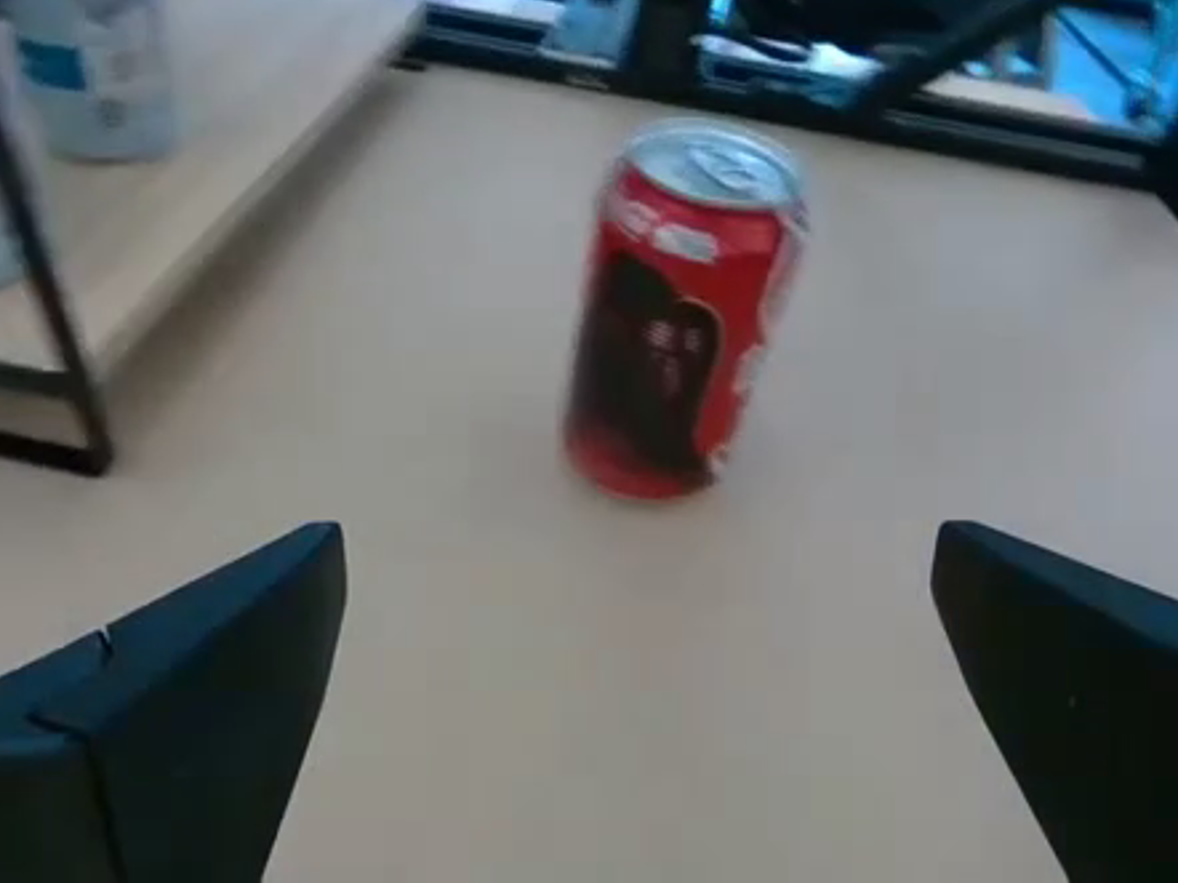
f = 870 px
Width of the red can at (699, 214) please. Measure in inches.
approximately 2.4 inches
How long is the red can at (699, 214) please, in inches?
approximately 5.3 inches
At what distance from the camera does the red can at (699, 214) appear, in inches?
approximately 10.2 inches
